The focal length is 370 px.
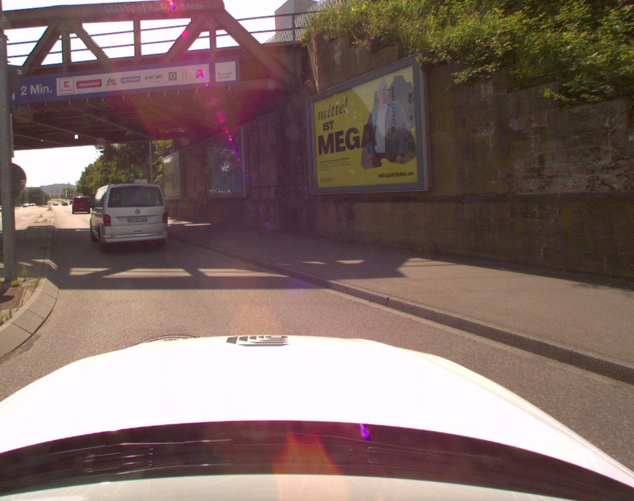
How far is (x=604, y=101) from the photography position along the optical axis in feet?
19.5

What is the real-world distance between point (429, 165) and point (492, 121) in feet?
4.61

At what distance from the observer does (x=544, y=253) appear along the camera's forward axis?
6861 millimetres

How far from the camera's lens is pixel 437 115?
7.94 metres

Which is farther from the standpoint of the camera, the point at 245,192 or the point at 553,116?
the point at 245,192

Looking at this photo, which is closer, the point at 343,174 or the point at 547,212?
the point at 547,212

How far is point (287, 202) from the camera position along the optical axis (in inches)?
495

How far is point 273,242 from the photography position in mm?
10607

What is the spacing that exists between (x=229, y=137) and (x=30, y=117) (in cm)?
873

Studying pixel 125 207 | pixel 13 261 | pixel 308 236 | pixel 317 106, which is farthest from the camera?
pixel 308 236

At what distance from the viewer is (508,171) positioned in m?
7.12

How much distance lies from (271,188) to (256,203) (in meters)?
1.19

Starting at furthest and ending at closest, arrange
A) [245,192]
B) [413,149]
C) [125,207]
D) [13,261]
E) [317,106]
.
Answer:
[245,192] → [317,106] → [125,207] → [413,149] → [13,261]

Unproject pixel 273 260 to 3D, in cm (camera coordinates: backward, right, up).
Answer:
(-803, -98, -20)

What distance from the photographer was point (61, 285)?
20.1 ft

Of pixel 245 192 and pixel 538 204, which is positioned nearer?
pixel 538 204

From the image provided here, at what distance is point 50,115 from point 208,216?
8.69 metres

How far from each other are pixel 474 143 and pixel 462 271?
2.51m

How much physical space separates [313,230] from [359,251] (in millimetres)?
2923

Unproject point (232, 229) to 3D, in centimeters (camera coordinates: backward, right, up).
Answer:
(-1469, -347, 82)

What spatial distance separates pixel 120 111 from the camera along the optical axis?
14.9 metres

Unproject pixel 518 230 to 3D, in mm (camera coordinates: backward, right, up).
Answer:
(-7086, 3330, 393)

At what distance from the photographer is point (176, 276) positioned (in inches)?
269
